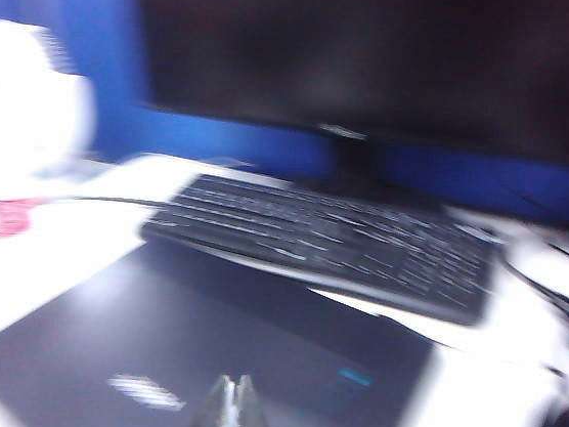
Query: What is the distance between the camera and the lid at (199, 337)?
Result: Around 0.412 metres.
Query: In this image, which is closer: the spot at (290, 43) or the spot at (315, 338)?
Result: The spot at (315, 338).
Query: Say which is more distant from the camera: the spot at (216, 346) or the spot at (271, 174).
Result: The spot at (271, 174).
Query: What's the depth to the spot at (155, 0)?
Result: Around 0.581 metres.
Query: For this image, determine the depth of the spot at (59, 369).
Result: Around 0.385 metres.
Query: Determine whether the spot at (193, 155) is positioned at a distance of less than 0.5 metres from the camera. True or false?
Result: False.
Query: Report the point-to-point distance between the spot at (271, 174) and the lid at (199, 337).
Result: Around 0.412 metres.
